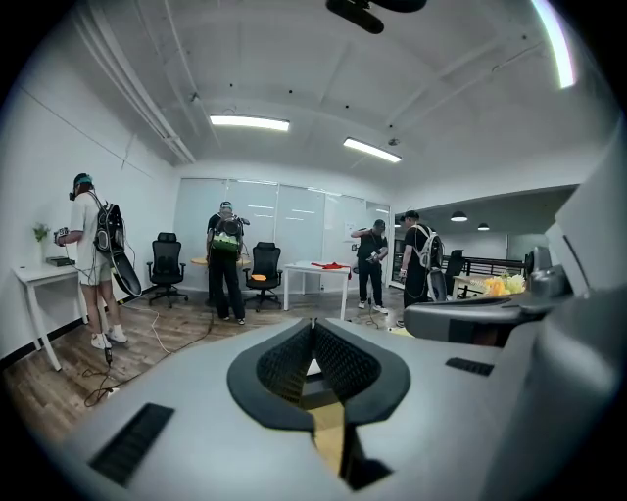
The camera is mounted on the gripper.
pixel 359,241 further from lens than pixel 288,114 yes
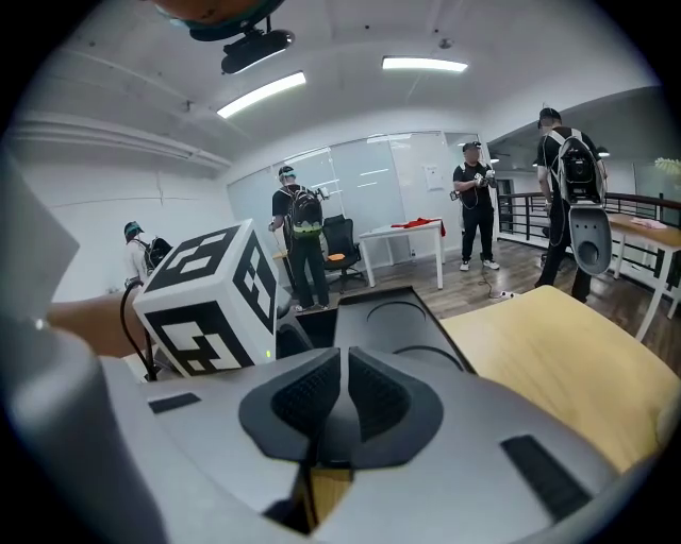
pixel 294,257 further from lens than pixel 305,175 no
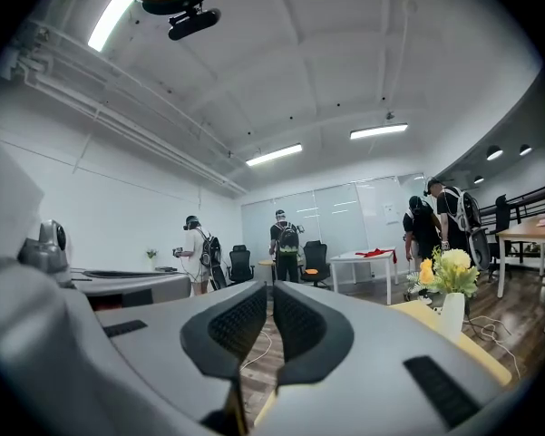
pixel 171,226 further from lens than pixel 302,124 no
